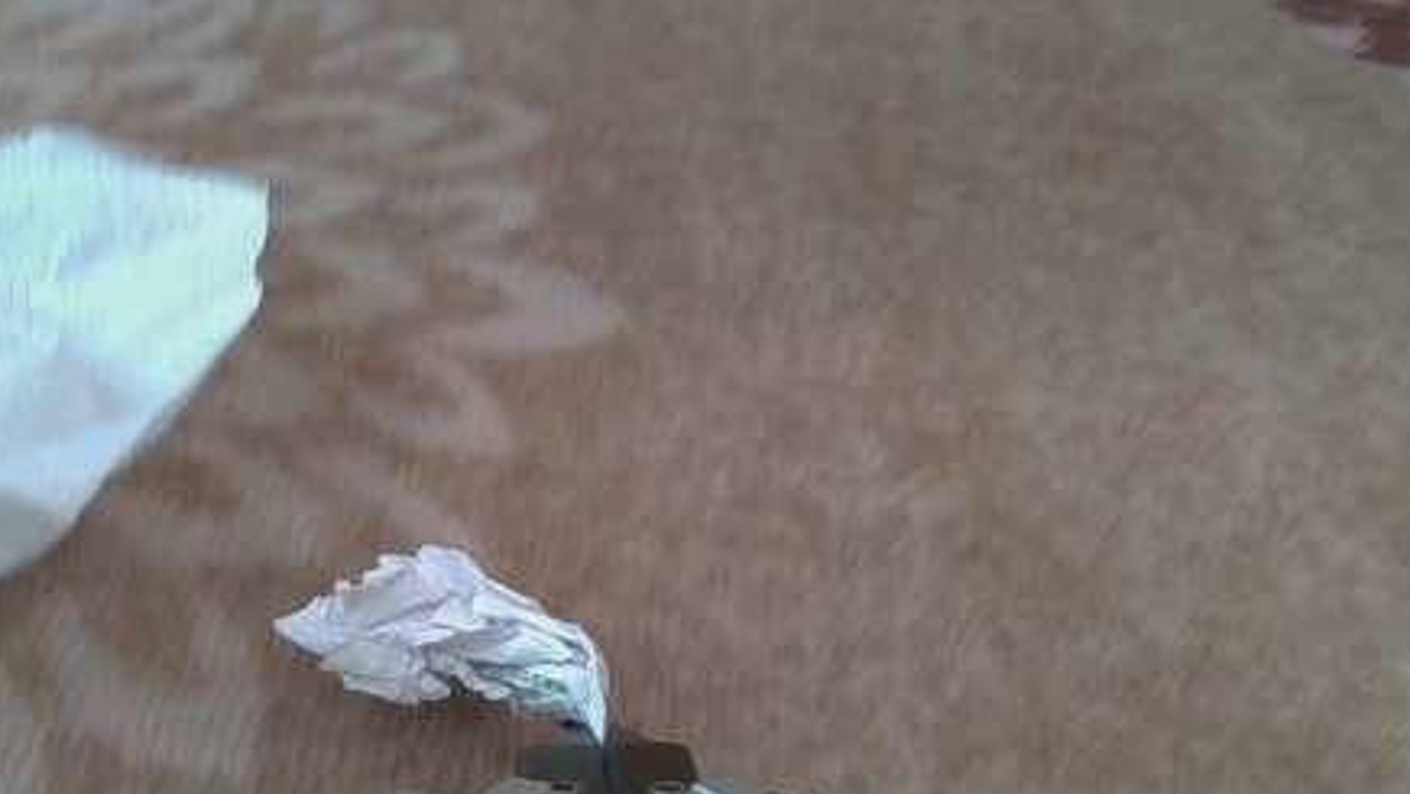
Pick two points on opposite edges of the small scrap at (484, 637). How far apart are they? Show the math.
Physical size ≈ 5.5 cm
Edges: (307, 604), (600, 659)
Apparent size = sqrt((600 - 307)^2 + (659 - 604)^2) = 298 px
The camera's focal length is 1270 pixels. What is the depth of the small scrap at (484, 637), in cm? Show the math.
Distance = focal length * physical size / apparent size = 1270 * 5.5 / 298 = 23.4 cm
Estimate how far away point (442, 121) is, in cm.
40.1
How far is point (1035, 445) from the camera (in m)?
0.31
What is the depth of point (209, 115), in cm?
39.1
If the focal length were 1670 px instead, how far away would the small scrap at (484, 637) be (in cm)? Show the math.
Distance = focal length * physical size / apparent size = 1670 * 5.5 / 298 = 30.8 cm
